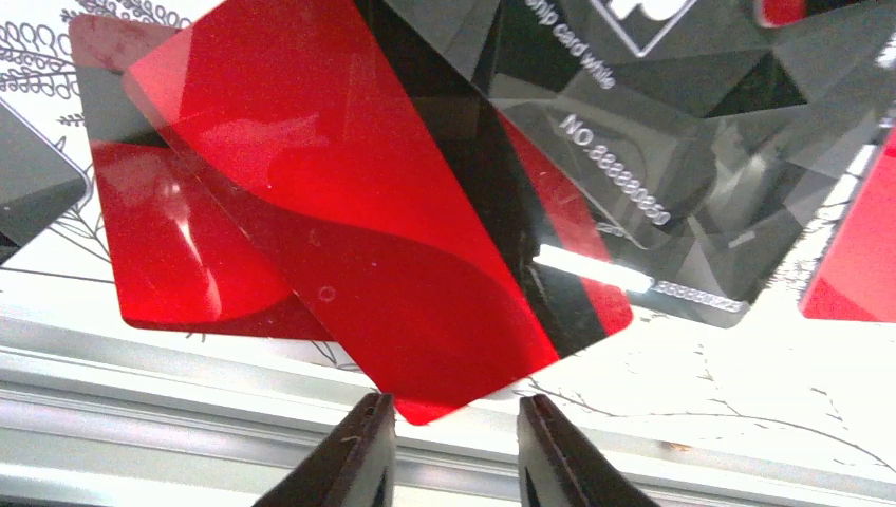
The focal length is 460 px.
In this image, the glossy red card at x=365, y=173 sits on the gripper's left.
Distance from the fingertips to the black VIP card at x=41, y=182: 8.5 centimetres.
Looking through the wrist camera, the vertical separation between the gripper's forward line and the glossy red card at x=365, y=173 is 5.1 centimetres up.
